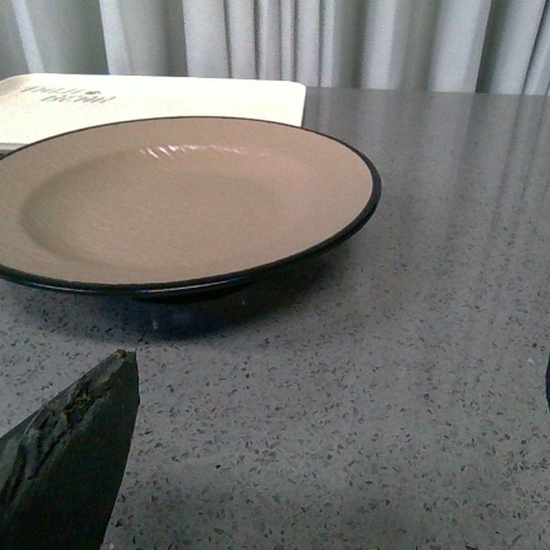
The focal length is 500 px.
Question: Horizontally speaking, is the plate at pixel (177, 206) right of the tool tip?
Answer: no

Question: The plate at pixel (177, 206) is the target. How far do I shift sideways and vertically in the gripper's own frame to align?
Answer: 3.1 in to the left and 2.4 in down

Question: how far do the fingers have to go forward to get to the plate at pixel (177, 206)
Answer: about 8.3 in

